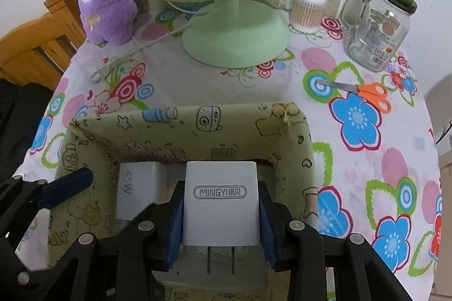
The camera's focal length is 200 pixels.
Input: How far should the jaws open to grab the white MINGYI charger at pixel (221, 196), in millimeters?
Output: about 37 millimeters
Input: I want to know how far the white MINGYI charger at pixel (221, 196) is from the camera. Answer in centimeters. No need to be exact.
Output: about 10 centimeters
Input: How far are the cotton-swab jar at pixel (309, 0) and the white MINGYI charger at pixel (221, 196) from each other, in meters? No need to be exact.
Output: about 0.30 meters
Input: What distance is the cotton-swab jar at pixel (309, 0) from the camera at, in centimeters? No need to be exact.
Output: about 23 centimeters
